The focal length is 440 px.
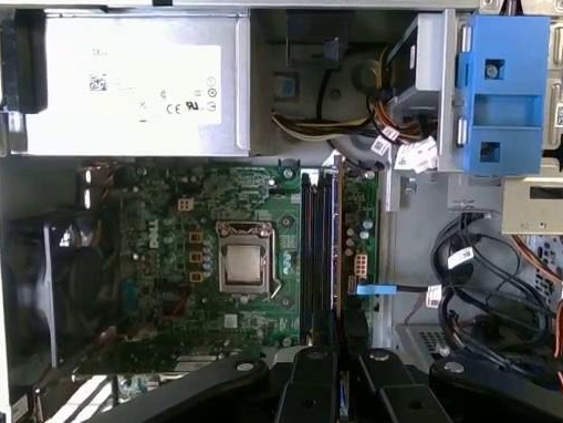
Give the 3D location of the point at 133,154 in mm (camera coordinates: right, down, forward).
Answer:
(-84, -33, 253)

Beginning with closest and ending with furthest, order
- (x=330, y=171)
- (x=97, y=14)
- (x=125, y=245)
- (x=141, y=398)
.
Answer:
1. (x=141, y=398)
2. (x=97, y=14)
3. (x=330, y=171)
4. (x=125, y=245)

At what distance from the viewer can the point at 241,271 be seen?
0.399 meters

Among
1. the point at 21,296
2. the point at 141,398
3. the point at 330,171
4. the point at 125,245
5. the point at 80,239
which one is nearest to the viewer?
the point at 141,398

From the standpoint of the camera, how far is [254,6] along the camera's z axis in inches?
9.00

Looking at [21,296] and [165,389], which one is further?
[21,296]

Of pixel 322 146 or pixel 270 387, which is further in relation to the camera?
pixel 322 146

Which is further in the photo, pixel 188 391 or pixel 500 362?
pixel 500 362

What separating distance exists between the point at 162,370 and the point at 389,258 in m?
0.220

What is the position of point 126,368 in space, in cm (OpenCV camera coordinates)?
(-12.4, 12.5, 35.7)

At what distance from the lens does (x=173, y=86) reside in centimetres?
24.6

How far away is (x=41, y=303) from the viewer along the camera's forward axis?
0.894 feet

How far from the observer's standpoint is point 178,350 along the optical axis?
380 mm

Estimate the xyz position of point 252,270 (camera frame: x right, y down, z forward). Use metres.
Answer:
(-0.026, 0.053, 0.398)

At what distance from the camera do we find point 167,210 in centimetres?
40.3

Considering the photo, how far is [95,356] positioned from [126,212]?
12.6cm

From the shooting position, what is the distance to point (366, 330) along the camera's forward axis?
0.138 metres

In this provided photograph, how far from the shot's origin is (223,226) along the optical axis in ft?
1.297

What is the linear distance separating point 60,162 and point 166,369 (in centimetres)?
17.5

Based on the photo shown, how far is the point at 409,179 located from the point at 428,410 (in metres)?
0.328

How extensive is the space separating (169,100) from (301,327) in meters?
0.242

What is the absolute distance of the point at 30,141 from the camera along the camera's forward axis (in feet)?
0.838

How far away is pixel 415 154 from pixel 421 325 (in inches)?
8.21
